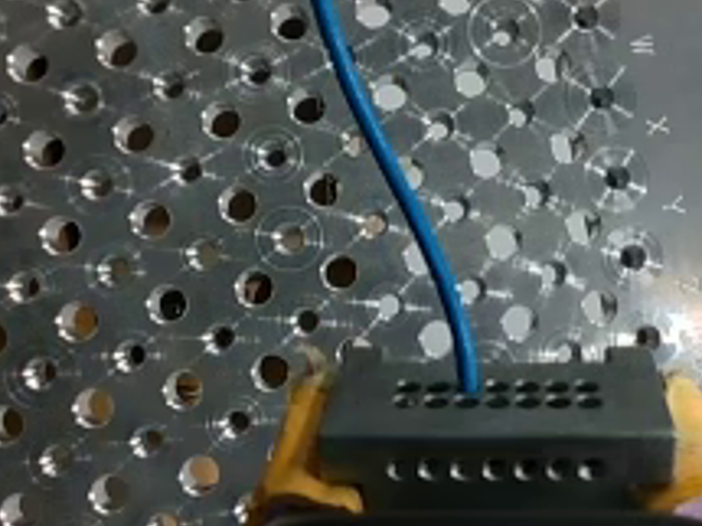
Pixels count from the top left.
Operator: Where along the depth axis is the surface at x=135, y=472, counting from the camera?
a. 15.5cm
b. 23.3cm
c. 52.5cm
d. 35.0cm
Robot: b.
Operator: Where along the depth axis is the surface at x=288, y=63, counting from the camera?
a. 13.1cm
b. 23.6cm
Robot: b.
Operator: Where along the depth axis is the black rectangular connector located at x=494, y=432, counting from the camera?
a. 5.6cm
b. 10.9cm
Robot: b.
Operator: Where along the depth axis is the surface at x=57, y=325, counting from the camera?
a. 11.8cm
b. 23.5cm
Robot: b.
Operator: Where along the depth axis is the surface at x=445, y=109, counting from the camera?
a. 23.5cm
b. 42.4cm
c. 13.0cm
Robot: a.
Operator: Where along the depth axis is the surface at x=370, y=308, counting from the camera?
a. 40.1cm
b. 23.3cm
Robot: b.
